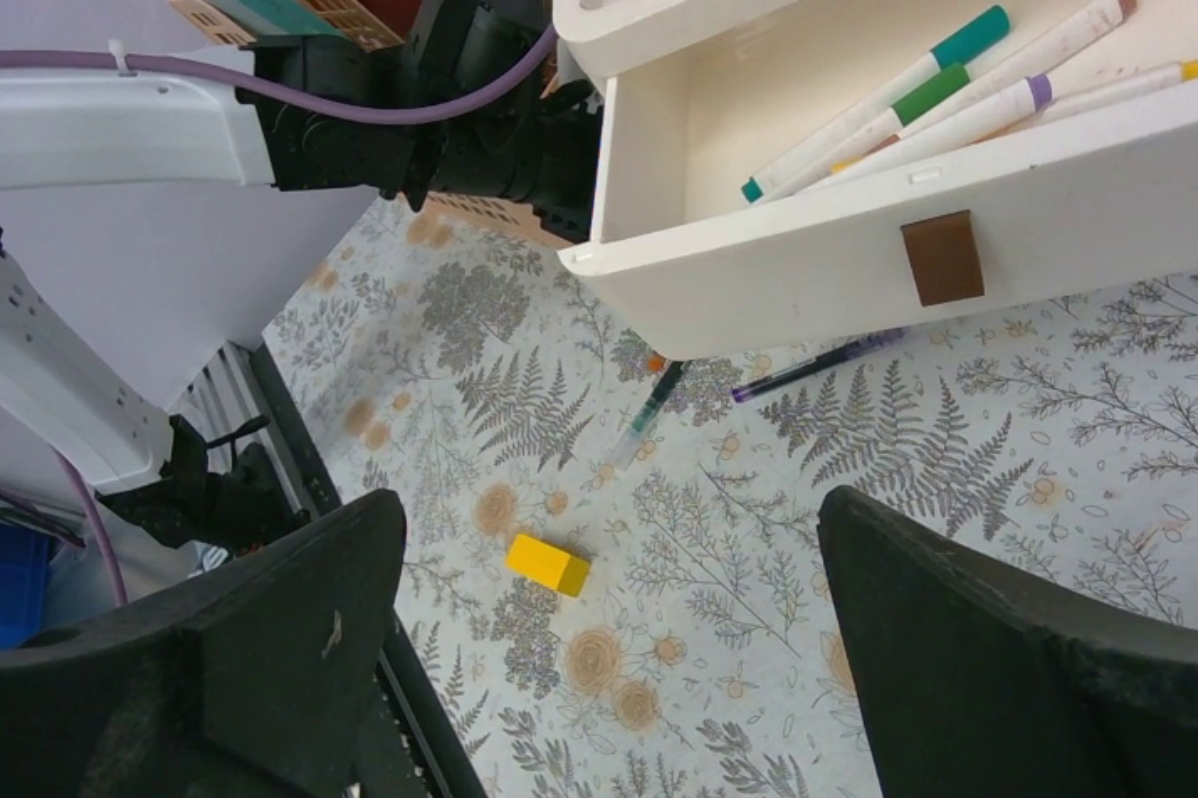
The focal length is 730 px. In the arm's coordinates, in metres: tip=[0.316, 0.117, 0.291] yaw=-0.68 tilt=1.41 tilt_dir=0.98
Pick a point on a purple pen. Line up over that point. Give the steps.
Purple pen: at (783, 377)
Spot straight below the gripper: (902, 685)
Error right in the image ≈ -0.036 m
Error up in the image ≈ 0.191 m
Image right, in the arm's axes = (cos(yaw), sin(yaw)) = (cos(-0.68), sin(-0.68)) = (0.778, -0.629)
Image up, in the arm's axes = (-sin(yaw), cos(yaw)) = (0.629, 0.778)
Move = error right × image right + error up × image up = -0.036 × (0.778, -0.629) + 0.191 × (0.629, 0.778) = (0.092, 0.171) m
Goal = tip + move = (0.316, 0.117) + (0.092, 0.171) = (0.408, 0.288) m
Distance to move = √(0.092² + 0.171²) = 0.194 m
Lined up before the move (within 0.02 m)? 0.194 ≥ 0.02, so no
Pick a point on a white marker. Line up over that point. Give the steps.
White marker: at (1010, 105)
Spot straight below the gripper: (902, 685)
Error right in the image ≈ 0.107 m
Error up in the image ≈ 0.160 m
Image right, in the arm's axes = (cos(yaw), sin(yaw)) = (cos(-0.68), sin(-0.68)) = (0.778, -0.629)
Image up, in the arm's axes = (-sin(yaw), cos(yaw)) = (0.629, 0.778)
Move = error right × image right + error up × image up = 0.107 × (0.778, -0.629) + 0.160 × (0.629, 0.778) = (0.184, 0.057) m
Goal = tip + move = (0.316, 0.117) + (0.184, 0.057) = (0.500, 0.174) m
Distance to move = √(0.184² + 0.057²) = 0.193 m
Lined up before the move (within 0.02 m)? 0.193 ≥ 0.02, so no
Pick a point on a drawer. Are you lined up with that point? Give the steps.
Drawer: at (1160, 185)
Spot straight below the gripper: (902, 685)
Error right in the image ≈ 0.131 m
Error up in the image ≈ 0.097 m
Image right, in the arm's axes = (cos(yaw), sin(yaw)) = (cos(-0.68), sin(-0.68)) = (0.778, -0.629)
Image up, in the arm's axes = (-sin(yaw), cos(yaw)) = (0.629, 0.778)
Move = error right × image right + error up × image up = 0.131 × (0.778, -0.629) + 0.097 × (0.629, 0.778) = (0.163, -0.007) m
Goal = tip + move = (0.316, 0.117) + (0.163, -0.007) = (0.479, 0.110) m
Distance to move = √(0.163² + (-0.007)²) = 0.163 m
Lined up (within 0.02 m)? 0.163 ≥ 0.02, so no
